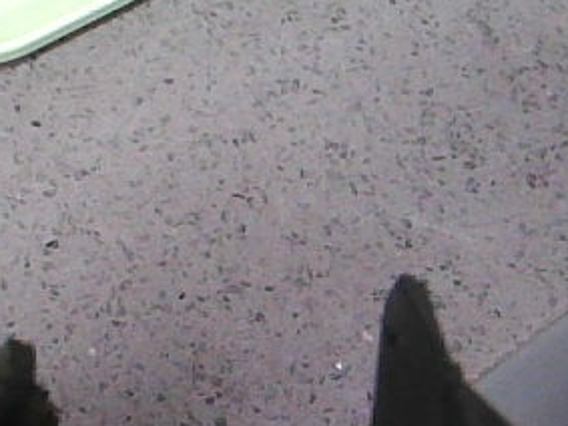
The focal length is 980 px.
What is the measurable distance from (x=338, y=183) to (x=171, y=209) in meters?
0.05

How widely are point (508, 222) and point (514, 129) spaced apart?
0.101 ft

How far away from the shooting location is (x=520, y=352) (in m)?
0.28

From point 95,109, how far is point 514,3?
0.14 m

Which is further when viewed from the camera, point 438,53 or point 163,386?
point 438,53

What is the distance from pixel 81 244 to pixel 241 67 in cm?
7.5

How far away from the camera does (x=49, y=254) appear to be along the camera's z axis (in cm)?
27.4

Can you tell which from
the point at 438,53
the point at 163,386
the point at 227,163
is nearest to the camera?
the point at 163,386

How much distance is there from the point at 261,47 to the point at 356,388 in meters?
0.11

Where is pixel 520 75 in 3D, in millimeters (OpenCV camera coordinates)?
(74, -43, 315)

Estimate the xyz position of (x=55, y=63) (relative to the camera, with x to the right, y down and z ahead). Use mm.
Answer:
(-69, -45, 295)

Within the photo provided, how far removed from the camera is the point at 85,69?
0.30m

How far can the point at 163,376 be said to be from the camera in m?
0.27

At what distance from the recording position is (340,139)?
0.980 feet

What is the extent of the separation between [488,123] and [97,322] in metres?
0.13

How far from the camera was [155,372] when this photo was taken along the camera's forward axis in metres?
0.27

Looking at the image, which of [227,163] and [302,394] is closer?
[302,394]

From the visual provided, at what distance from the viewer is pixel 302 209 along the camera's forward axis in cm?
28.9

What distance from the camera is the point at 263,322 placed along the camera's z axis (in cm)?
27.5

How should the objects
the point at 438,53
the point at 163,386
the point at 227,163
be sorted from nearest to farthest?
the point at 163,386, the point at 227,163, the point at 438,53

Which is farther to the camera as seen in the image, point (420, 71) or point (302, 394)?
point (420, 71)

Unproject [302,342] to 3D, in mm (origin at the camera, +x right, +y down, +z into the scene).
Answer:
(5, 36, 275)

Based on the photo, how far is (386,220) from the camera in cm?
29.1
